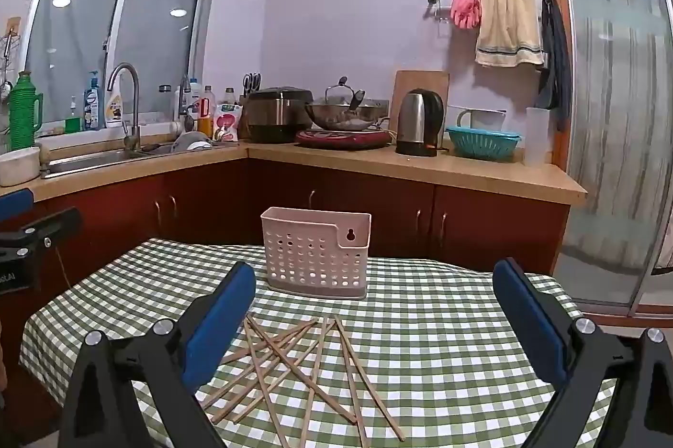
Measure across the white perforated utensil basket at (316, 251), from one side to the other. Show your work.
True size ≈ 15.7 cm
Edge pixels: (310, 296), (316, 210)
Size in the image = √((316 − 310)² + (296 − 210)²) = 86 px
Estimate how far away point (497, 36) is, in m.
1.040
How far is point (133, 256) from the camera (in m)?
0.517
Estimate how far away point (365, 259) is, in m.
0.488
